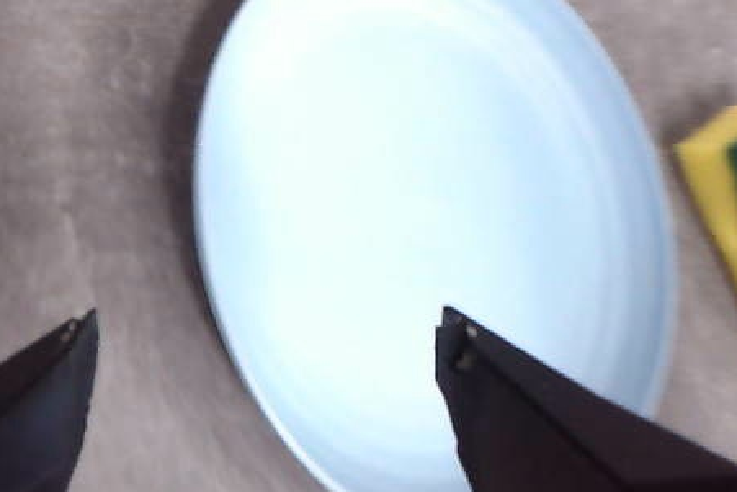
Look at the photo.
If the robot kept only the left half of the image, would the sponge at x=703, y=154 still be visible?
no

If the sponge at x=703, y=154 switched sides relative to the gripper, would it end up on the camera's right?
no

